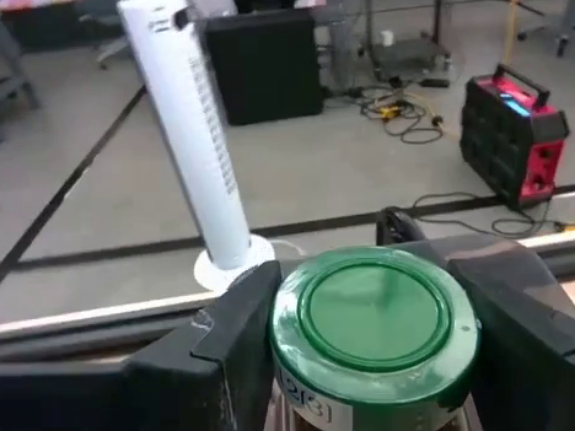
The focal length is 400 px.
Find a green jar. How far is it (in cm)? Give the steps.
Location: (376, 326)
Endpoints: (272, 341), (477, 341)
Span in the image = 477 - 272 = 205 px
Actual span ≈ 4.1 cm
Distance = focal length · actual span / span in the image = 400 · 4.1 / 205 = 8.0 cm
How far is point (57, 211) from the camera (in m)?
1.905
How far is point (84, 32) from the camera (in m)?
3.696
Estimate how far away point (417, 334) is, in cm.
8.2
